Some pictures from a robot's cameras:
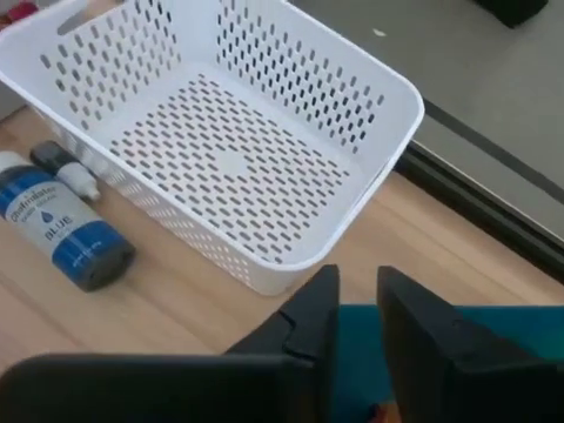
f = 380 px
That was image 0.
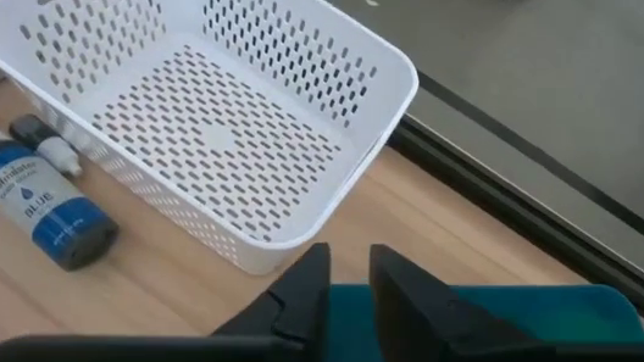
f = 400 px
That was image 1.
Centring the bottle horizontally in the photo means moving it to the right.
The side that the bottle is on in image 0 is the left.
